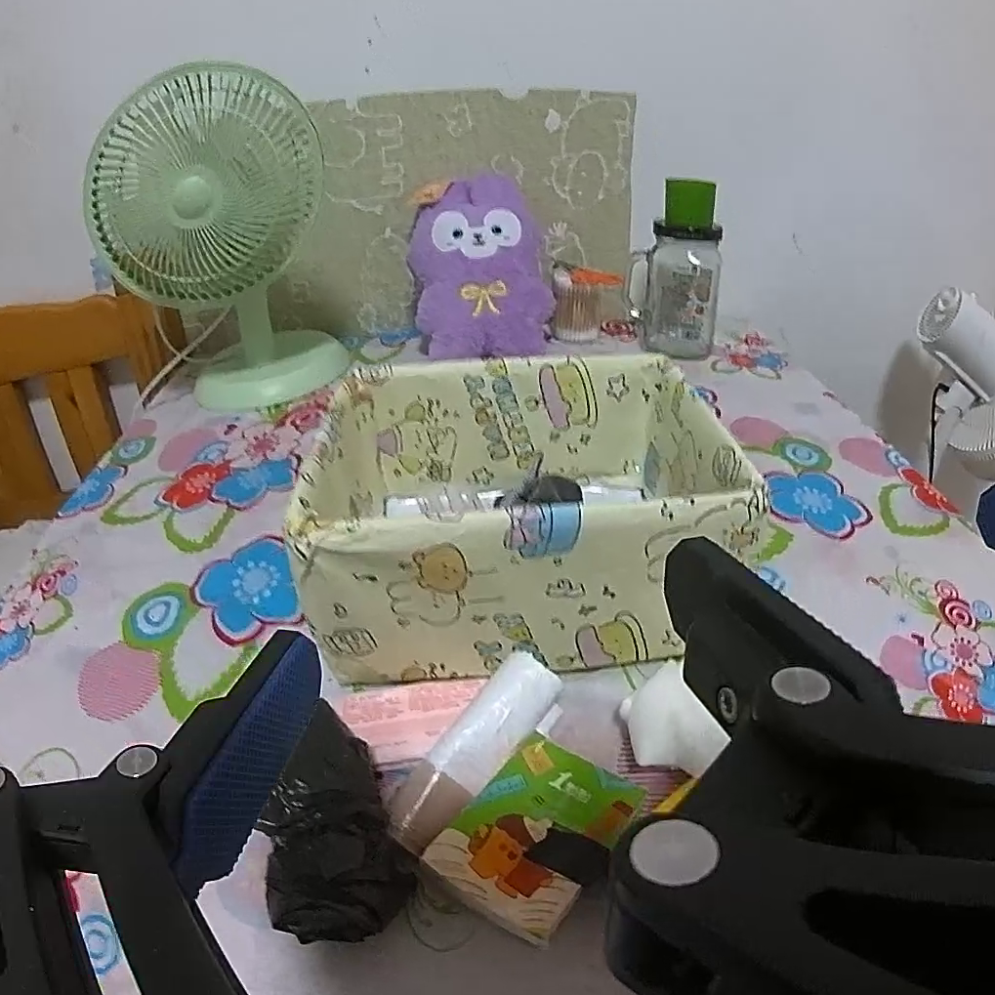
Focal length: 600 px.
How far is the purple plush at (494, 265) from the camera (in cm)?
61.4
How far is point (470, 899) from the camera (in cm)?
16.3
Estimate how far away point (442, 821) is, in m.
0.196
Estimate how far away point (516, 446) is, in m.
0.366
